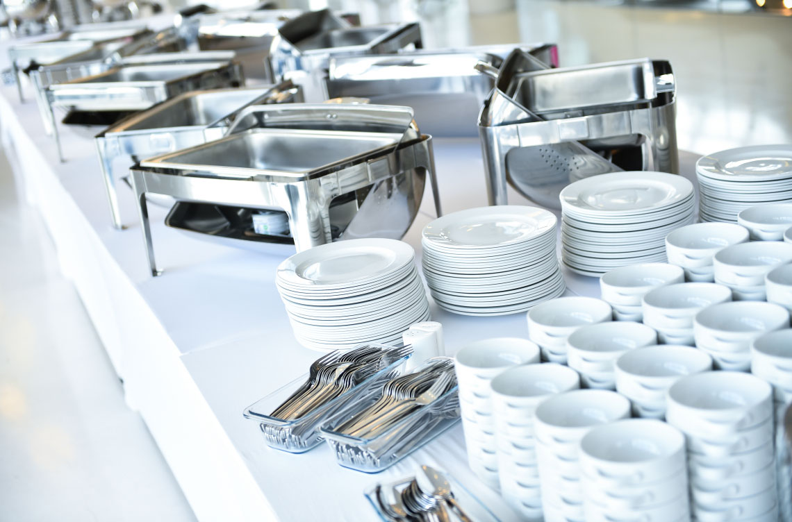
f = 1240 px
[INFO] front-most of the glass cutlery tray at (x=310, y=423), the white cup at (x=631, y=453): the white cup
[INFO] the pile of forks at (x=396, y=418) real width: 0.1 metres
[INFO] depth at the pile of forks at (x=396, y=418): 1.6 metres
[INFO] the shallow white bowl at (x=681, y=302) z-depth: 1.5 metres
